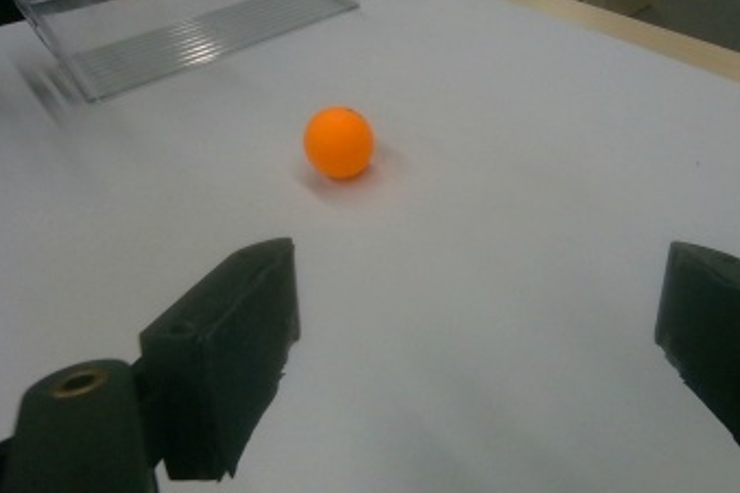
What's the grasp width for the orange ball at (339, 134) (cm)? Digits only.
3.8
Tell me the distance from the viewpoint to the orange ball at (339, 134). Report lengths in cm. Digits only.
26.0
